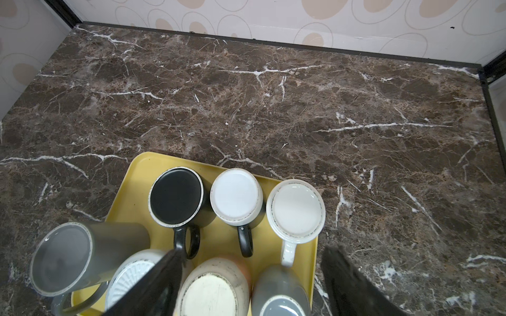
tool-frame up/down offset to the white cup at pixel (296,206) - Down: 8 cm
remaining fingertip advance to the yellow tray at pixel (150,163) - 26 cm
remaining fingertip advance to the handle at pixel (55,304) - 6 cm
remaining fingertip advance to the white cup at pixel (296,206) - 13 cm
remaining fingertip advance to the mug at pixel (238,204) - 12 cm
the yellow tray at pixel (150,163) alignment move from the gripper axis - Left: 21 cm and down: 9 cm
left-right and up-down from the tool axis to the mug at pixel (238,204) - Left: 2 cm and down: 7 cm
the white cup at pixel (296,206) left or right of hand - Right
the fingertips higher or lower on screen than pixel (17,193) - Lower
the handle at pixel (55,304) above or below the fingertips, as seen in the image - Below
